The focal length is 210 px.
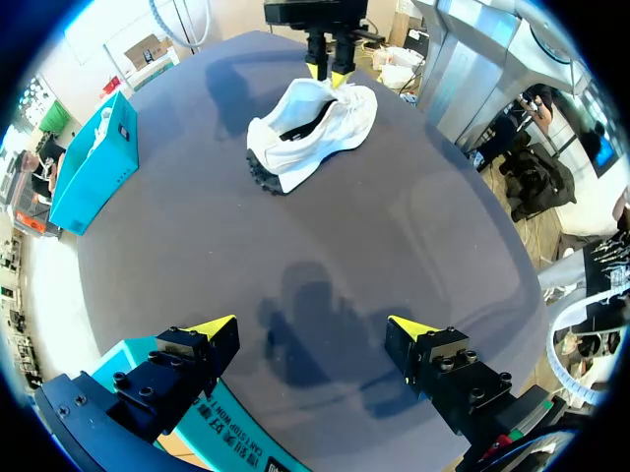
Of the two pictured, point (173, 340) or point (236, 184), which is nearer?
point (173, 340)

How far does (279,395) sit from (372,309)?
0.189m

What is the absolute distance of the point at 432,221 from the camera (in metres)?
0.311

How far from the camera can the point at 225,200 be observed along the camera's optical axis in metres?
0.321

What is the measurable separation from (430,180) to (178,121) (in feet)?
1.976

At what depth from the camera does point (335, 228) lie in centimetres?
30.7

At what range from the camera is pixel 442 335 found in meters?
0.072

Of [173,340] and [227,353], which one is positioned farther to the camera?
[227,353]

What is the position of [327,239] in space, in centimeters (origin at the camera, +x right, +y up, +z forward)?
(2.0, 0.2, 30.3)

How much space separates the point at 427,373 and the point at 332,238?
0.249m

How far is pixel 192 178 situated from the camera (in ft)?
1.102

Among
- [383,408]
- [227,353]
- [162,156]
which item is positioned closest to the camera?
[227,353]

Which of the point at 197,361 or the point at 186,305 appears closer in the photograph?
the point at 197,361

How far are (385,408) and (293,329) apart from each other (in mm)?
199

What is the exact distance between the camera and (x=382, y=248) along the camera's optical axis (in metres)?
0.299

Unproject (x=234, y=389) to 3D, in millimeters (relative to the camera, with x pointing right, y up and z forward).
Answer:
(-119, -226, 239)

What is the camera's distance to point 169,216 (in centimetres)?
31.5

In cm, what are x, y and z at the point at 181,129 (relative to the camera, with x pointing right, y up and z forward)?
(-32.1, 27.2, 37.8)

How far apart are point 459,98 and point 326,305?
753 mm

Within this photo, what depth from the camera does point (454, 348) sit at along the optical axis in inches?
2.49

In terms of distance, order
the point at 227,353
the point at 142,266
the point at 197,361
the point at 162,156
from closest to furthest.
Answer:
the point at 197,361
the point at 227,353
the point at 142,266
the point at 162,156

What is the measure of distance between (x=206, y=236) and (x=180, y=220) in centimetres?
6.8

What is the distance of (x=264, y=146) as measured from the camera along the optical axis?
242 mm
